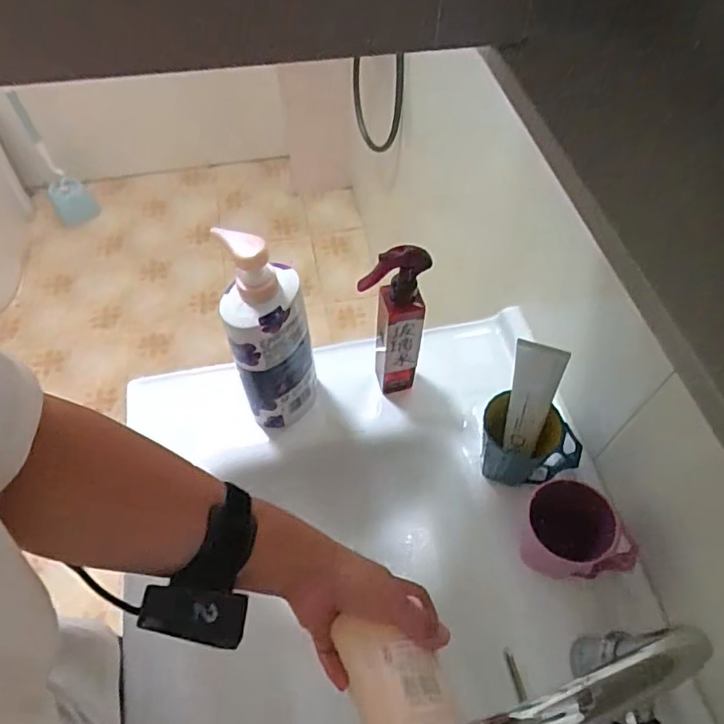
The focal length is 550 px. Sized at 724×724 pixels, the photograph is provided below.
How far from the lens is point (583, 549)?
18.73 inches

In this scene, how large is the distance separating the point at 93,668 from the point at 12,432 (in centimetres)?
26.0

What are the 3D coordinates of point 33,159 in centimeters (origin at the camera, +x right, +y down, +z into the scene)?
(-112.9, -69.7, 189.6)

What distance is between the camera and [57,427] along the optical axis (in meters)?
0.370

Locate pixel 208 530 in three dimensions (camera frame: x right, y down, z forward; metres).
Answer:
(-0.113, 0.124, 0.406)

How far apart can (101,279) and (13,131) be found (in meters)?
0.609

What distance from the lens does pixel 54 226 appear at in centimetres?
192.6

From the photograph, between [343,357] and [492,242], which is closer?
[343,357]

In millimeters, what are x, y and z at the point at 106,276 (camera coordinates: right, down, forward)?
(-826, -278, 1783)

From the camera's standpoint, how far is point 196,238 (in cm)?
181.2

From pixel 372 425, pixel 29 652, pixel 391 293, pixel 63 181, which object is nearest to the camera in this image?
pixel 29 652

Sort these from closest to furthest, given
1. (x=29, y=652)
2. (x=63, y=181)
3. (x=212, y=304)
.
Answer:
1. (x=29, y=652)
2. (x=212, y=304)
3. (x=63, y=181)

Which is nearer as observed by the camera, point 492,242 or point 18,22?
point 18,22

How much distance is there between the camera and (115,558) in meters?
0.382

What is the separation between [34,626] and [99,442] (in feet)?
0.392

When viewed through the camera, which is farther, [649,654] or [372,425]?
[372,425]

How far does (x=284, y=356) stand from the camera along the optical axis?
1.761 ft

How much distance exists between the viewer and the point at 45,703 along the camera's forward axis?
0.290 meters

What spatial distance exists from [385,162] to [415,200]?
0.740ft

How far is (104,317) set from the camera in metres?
1.717

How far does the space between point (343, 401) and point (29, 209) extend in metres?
1.796

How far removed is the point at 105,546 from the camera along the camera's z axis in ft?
1.248

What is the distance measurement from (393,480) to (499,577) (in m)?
0.155
